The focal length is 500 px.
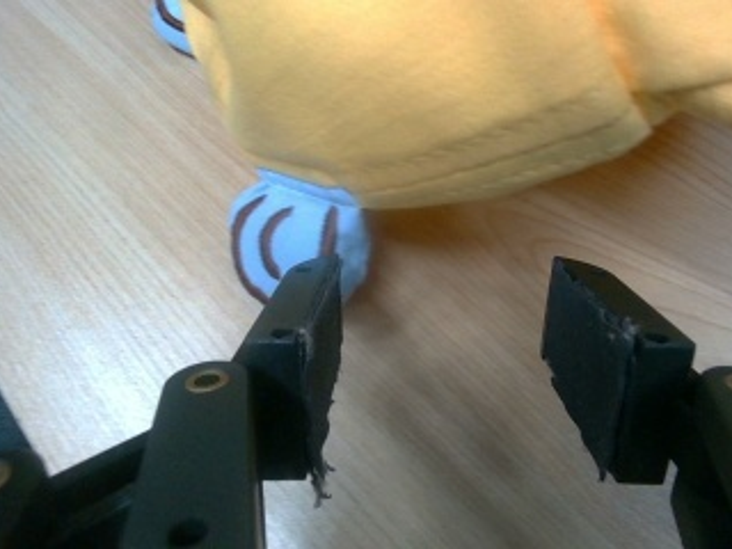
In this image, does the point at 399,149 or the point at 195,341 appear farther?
the point at 195,341

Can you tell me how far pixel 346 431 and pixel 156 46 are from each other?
6.59 inches

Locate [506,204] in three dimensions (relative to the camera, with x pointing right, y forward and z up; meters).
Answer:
(0.041, 0.141, 0.020)

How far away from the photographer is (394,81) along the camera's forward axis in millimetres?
80

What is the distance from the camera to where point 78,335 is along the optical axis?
5.52 inches

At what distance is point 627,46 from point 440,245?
0.255 ft

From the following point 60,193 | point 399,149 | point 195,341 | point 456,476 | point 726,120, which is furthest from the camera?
point 60,193

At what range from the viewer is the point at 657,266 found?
0.415ft

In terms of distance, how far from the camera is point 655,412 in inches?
2.73

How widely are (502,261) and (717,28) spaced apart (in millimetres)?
78

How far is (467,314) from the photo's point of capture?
0.128m

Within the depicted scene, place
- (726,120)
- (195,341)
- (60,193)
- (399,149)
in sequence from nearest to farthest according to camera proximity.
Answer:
(726,120) < (399,149) < (195,341) < (60,193)

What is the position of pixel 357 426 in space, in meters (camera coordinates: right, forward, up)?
(-0.002, 0.118, -0.036)

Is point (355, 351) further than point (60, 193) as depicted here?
No

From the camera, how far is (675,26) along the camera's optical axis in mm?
62

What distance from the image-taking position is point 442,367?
0.122 meters

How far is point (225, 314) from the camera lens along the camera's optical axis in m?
0.137

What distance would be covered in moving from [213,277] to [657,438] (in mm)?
115

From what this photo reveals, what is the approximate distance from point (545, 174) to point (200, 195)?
11.1cm

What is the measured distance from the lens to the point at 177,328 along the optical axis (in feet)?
0.449

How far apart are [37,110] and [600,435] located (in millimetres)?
210

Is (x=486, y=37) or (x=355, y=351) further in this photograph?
(x=355, y=351)

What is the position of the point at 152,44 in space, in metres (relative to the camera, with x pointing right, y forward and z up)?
(-0.083, 0.198, 0.090)
